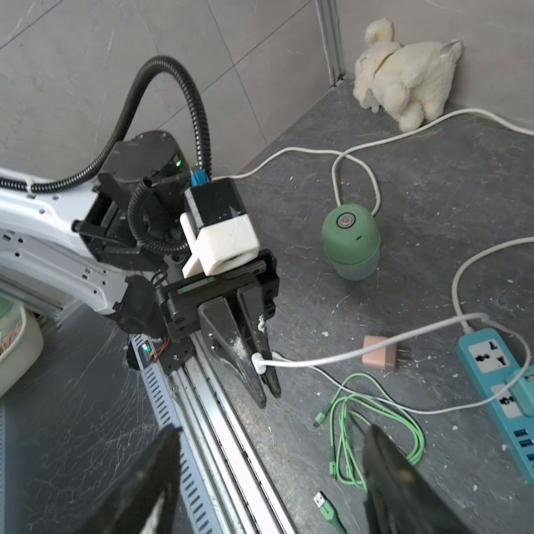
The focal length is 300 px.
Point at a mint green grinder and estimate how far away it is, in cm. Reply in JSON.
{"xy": [351, 234], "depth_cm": 44.1}
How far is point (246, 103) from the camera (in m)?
0.804
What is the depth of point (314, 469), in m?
0.415
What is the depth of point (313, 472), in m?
0.415
